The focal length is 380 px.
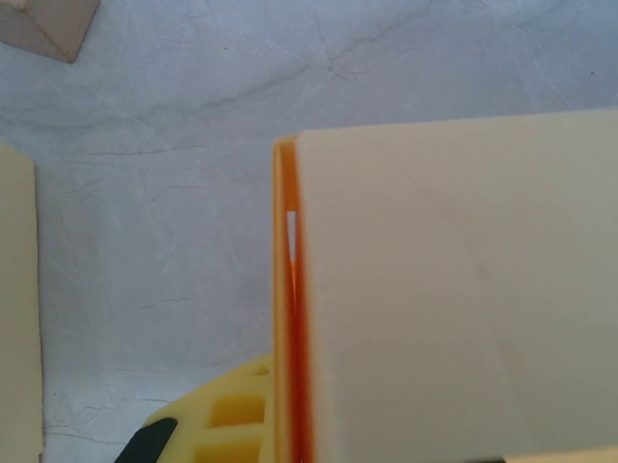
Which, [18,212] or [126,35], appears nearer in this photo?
[18,212]

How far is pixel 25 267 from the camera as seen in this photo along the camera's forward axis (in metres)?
0.13

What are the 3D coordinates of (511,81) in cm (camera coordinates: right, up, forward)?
(8.7, 6.3, 15.7)

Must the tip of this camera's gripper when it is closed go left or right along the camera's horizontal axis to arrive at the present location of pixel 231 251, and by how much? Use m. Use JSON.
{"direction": "left", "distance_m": 0.027}

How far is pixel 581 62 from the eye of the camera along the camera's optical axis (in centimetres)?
16.0

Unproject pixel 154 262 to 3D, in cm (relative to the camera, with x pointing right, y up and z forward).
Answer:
(-5.4, -1.1, 13.6)

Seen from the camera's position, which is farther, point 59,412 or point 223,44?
point 223,44

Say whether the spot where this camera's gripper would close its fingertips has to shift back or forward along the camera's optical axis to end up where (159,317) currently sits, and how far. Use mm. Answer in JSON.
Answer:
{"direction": "forward", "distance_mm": 41}

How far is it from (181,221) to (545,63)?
0.16m

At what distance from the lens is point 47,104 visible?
0.14 m

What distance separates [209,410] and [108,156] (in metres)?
0.11

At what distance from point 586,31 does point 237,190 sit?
0.541 ft

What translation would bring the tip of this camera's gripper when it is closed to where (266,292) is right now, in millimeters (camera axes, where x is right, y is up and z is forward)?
(-14, 13, 45)

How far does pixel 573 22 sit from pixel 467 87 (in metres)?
0.06

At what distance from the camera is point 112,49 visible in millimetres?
147

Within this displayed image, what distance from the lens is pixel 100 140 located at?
0.14 m

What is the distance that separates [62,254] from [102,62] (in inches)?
2.97

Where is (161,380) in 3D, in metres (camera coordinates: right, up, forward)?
(-0.049, -0.051, 0.131)

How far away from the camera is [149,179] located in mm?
141

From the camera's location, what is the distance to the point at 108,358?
131 millimetres

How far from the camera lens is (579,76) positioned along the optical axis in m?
0.16

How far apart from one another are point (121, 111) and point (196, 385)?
10.5cm

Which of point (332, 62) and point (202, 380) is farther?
point (332, 62)

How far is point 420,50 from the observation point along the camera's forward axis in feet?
0.51

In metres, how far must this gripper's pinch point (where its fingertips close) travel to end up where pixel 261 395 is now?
0.03
